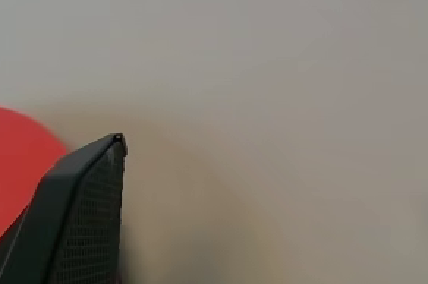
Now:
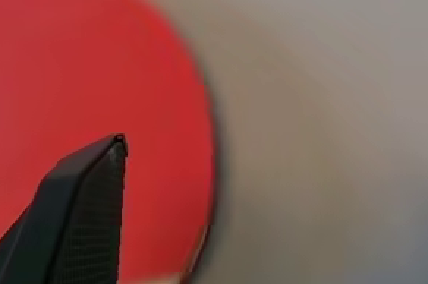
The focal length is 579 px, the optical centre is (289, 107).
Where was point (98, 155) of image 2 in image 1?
on the gripper
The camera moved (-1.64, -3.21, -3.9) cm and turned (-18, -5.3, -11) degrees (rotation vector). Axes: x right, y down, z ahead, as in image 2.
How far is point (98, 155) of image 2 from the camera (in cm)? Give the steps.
Same point in image 1: it moves with the camera, so can't triangulate
Estimated depth ≈ 11.2 cm
